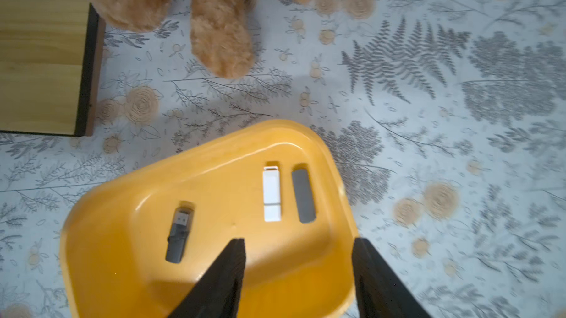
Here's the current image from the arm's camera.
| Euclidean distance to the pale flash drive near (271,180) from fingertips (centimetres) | 14.3 |
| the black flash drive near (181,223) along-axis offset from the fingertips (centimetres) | 10.2 |
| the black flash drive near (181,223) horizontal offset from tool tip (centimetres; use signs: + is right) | -13.1 |
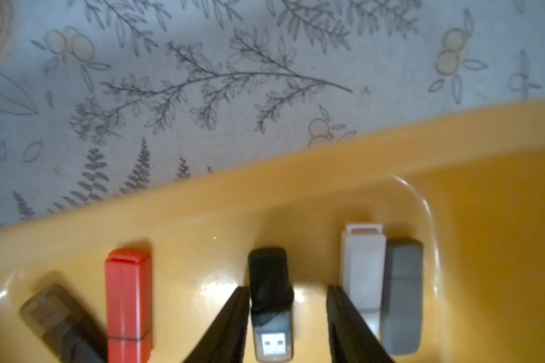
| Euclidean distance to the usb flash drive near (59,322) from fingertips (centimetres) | 11.0 |
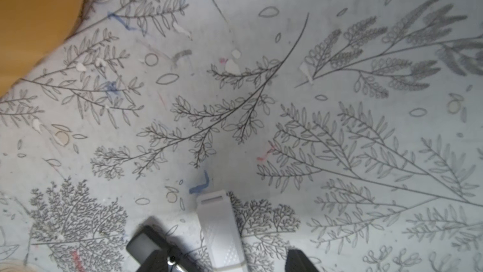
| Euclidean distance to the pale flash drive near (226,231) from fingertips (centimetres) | 1.5 |
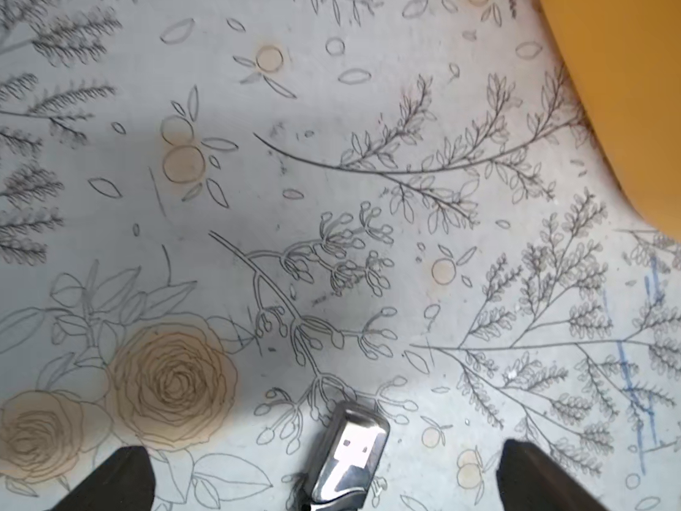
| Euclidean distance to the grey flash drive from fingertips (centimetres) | 4.8 |
